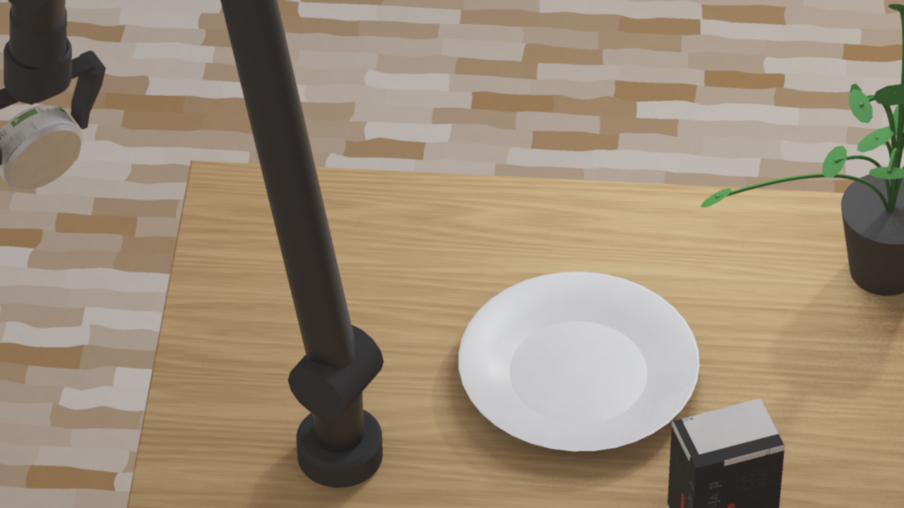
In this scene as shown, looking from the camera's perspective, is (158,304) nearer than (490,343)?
No

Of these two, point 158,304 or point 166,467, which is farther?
point 158,304

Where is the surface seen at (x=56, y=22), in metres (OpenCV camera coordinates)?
(-0.356, -0.208, 3.187)

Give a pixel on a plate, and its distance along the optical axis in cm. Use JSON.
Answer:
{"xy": [578, 361], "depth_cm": 348.1}

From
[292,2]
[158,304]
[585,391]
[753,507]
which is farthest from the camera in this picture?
[292,2]

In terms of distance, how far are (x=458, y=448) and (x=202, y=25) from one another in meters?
1.51

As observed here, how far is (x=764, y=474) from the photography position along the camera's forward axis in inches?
126.62

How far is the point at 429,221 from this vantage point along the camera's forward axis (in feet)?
11.88

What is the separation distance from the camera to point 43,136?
3.32 metres

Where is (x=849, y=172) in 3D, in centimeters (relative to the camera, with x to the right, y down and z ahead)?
(51.4, -10.5, 458.7)

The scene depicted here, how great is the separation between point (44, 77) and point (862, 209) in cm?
82.9

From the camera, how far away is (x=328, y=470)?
11.011ft

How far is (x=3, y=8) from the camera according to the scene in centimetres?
481.9

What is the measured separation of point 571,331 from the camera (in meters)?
3.51

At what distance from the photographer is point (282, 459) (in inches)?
133.96

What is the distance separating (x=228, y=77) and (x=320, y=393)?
148.8 centimetres

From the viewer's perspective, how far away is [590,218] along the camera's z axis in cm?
362.1

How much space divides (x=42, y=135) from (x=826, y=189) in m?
1.52
